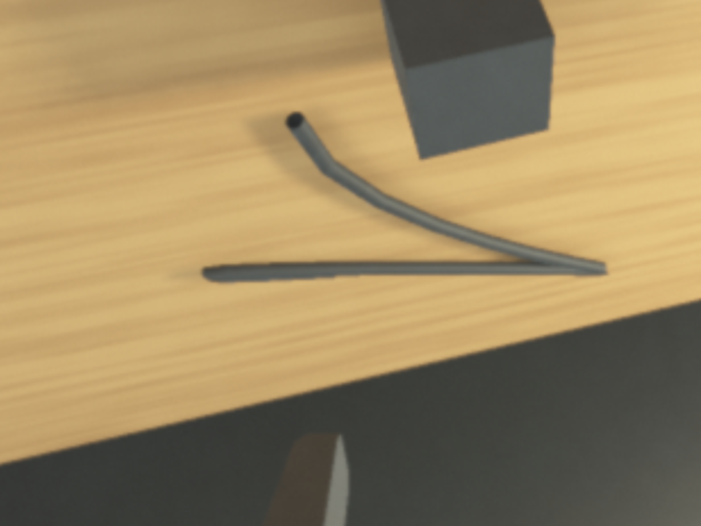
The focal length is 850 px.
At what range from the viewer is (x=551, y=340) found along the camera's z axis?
0.702 meters

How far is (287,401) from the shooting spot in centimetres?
69.9

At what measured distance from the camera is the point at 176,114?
0.220 meters

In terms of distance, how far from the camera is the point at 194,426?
697 mm
